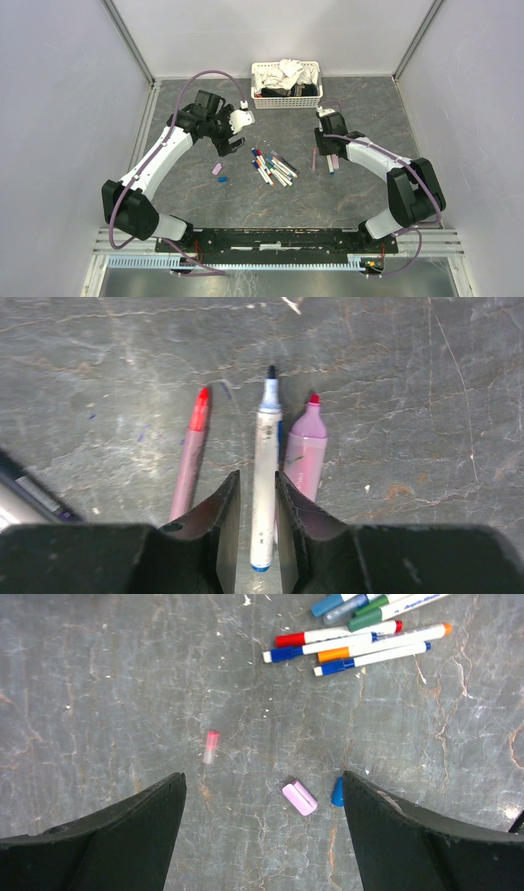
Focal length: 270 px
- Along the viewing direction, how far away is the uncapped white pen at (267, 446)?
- 16cm.
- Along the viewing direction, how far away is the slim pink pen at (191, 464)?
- 18cm.
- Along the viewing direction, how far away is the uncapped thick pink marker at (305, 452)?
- 16cm.
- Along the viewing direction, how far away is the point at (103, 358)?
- 16cm.
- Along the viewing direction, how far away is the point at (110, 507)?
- 19cm.
